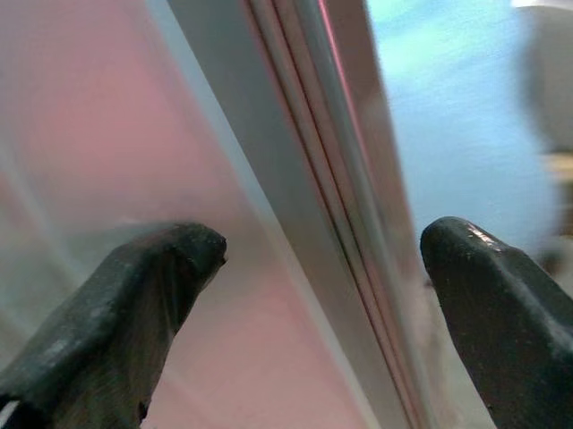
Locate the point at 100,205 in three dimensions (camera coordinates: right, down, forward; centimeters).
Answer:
(-4.9, -0.2, 9.5)

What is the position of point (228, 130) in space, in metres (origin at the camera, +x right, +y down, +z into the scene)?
(-0.014, -0.020, 0.089)

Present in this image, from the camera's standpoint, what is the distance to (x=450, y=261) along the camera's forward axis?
0.08m

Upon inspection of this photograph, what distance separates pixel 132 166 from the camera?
0.300 feet

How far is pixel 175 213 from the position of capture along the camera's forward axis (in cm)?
9.8

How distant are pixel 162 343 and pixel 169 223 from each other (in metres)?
0.03

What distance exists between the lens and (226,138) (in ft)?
0.30

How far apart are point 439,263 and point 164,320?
61 mm

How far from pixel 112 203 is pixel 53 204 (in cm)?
1.4

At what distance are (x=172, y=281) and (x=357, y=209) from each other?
0.05m

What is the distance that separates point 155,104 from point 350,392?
0.16m

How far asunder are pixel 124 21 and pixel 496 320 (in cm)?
9.9

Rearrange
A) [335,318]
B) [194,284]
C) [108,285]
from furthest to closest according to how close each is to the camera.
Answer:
[335,318]
[194,284]
[108,285]

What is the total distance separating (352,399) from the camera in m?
0.18

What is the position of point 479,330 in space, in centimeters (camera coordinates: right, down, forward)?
(3.7, 2.3, 6.9)

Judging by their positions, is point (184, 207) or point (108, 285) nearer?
point (108, 285)

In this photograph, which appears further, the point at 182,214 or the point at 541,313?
the point at 182,214

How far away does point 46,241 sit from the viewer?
0.321ft

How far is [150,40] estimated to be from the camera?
78mm

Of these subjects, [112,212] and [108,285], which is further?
[112,212]

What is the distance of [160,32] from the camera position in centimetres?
7.8

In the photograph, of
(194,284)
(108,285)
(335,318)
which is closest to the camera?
(108,285)

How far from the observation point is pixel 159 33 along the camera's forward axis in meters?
0.08
